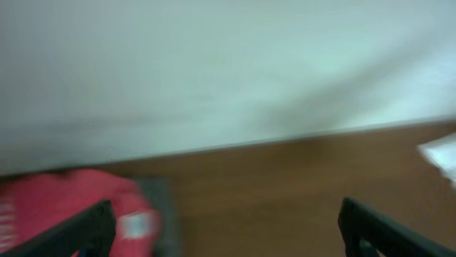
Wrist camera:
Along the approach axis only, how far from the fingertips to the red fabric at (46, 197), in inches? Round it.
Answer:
8 inches along the approach axis.
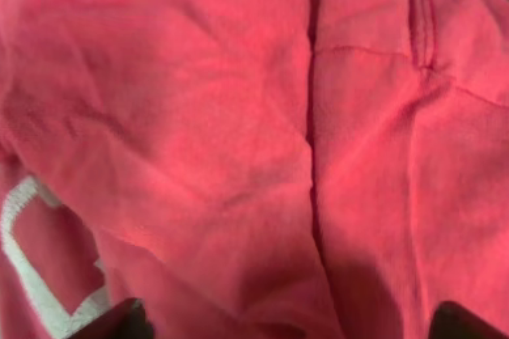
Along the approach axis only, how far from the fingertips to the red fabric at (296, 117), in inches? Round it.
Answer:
2 inches along the approach axis.
